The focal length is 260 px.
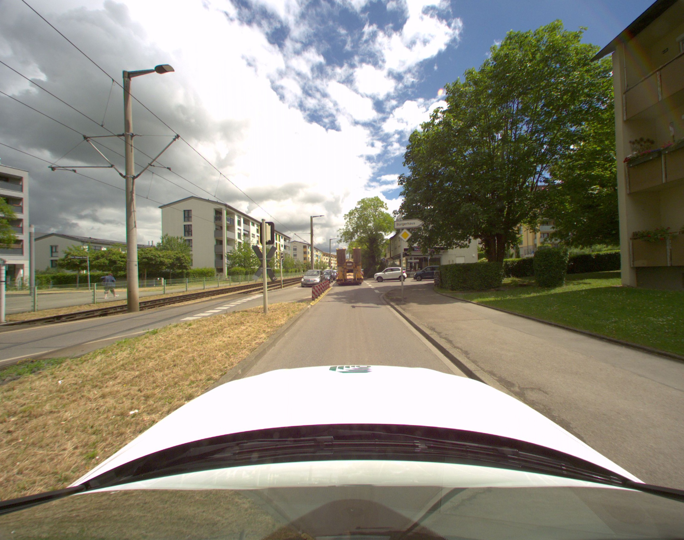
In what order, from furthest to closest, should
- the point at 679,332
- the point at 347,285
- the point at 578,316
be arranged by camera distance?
the point at 347,285, the point at 578,316, the point at 679,332

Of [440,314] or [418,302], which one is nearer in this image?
[440,314]

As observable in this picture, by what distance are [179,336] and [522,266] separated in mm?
22313

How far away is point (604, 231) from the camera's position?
14893 mm

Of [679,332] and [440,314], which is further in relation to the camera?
[440,314]

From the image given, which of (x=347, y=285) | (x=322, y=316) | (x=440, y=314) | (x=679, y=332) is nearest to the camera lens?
(x=679, y=332)

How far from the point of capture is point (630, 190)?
958 centimetres

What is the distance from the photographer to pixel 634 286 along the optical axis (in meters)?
9.32

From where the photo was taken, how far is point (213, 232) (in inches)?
1865

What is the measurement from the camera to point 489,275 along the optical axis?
1334 centimetres

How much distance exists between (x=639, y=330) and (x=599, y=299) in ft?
12.8

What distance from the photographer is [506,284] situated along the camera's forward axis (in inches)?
546

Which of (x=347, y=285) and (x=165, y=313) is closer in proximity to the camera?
(x=165, y=313)

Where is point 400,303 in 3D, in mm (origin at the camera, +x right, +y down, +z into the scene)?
(2158, 1406, 10332)

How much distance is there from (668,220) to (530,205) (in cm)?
431

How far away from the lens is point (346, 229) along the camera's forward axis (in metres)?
42.4

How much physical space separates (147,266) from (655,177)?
36.6 meters

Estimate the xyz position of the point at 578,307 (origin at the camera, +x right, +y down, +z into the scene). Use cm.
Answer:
(629, 106, 693)

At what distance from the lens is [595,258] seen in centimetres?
1994

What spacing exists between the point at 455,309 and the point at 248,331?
20.6ft

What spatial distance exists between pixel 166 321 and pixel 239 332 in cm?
351

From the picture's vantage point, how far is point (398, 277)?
27746 mm

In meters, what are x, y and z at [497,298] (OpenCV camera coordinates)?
(5.60, 1.08, 9.49)
